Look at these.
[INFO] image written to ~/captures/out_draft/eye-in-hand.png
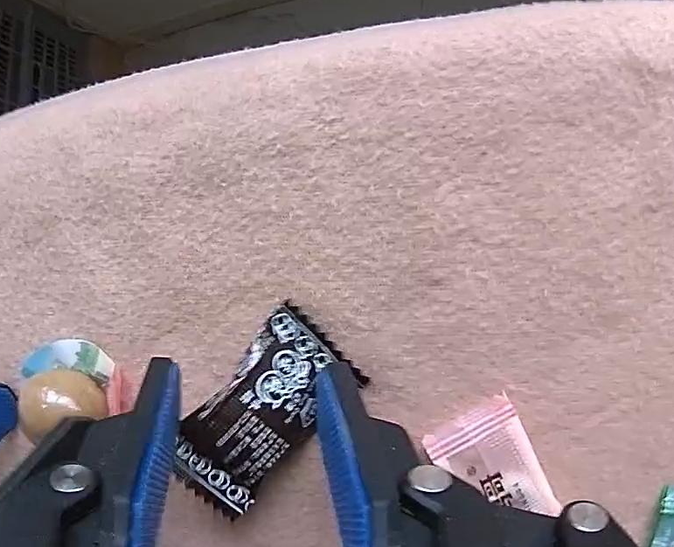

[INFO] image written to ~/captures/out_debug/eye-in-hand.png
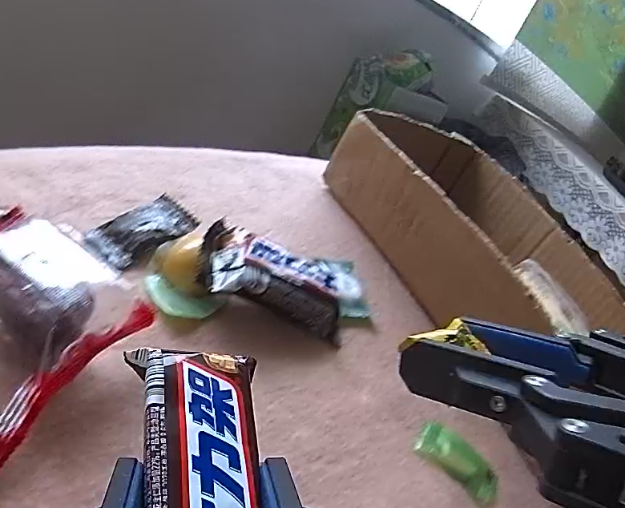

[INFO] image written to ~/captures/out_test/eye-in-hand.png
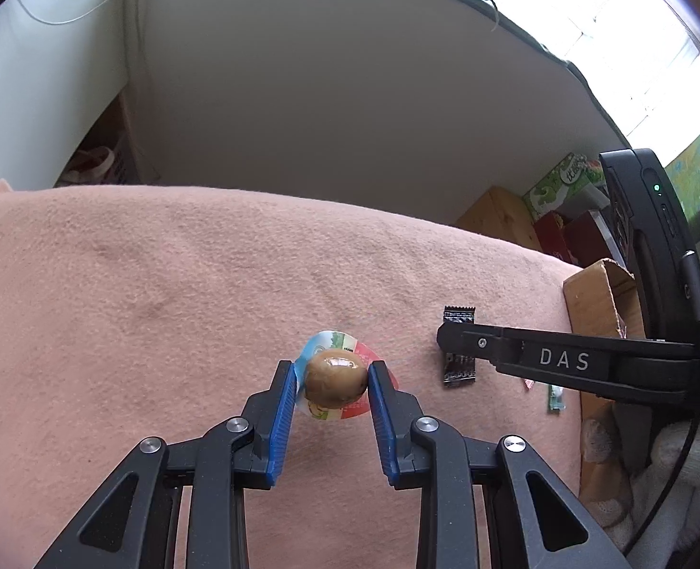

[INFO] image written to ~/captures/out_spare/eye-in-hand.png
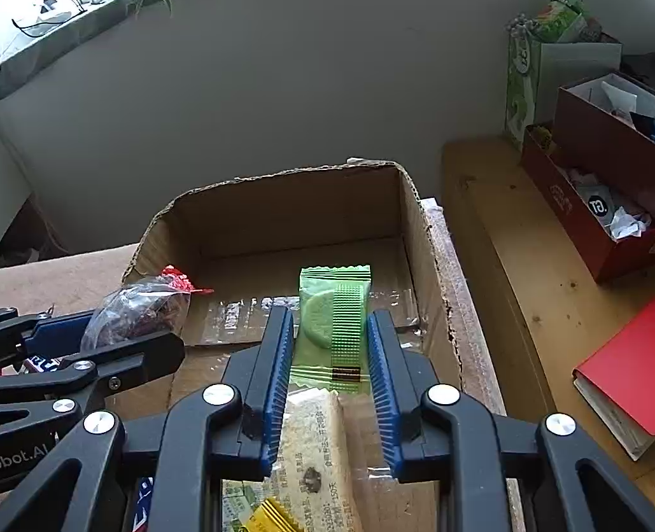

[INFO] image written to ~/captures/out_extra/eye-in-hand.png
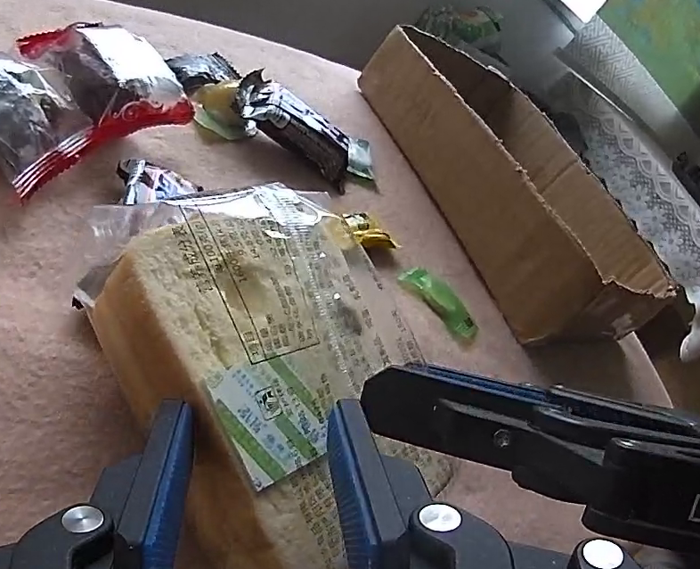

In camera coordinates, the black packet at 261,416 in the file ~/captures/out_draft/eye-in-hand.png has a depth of 12.4 cm.
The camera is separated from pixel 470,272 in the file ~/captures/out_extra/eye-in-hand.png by 32.8 cm.
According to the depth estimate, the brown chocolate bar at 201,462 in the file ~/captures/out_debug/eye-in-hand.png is 10.2 cm from the camera.
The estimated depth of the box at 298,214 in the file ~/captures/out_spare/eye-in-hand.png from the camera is 26.6 cm.
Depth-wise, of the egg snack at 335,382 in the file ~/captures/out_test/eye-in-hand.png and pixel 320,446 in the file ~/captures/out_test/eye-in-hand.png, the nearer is the egg snack at 335,382 in the file ~/captures/out_test/eye-in-hand.png.
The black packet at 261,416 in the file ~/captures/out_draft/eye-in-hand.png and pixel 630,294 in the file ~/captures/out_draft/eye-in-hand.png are 9.1 cm apart.
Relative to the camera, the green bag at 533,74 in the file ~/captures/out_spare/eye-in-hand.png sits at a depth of 54.7 cm.
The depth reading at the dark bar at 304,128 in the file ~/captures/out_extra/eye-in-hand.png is 28.2 cm.
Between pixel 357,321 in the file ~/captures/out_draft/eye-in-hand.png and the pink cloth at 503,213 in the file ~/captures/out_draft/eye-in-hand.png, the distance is 4.2 cm.
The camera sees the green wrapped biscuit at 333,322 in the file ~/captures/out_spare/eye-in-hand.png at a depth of 12.8 cm.
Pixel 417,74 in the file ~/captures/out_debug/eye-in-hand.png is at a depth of 91.3 cm.
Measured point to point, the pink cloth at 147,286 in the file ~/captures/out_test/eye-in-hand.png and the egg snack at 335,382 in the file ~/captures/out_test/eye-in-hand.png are 11.5 cm apart.
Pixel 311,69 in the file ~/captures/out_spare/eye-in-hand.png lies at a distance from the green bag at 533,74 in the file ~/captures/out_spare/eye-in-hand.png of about 39.4 cm.
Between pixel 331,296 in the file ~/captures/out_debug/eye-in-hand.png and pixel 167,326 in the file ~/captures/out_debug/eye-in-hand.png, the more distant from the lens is pixel 331,296 in the file ~/captures/out_debug/eye-in-hand.png.
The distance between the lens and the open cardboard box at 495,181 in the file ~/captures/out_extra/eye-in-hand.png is 31.3 cm.
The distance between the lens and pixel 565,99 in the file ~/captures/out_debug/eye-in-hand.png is 141.4 cm.
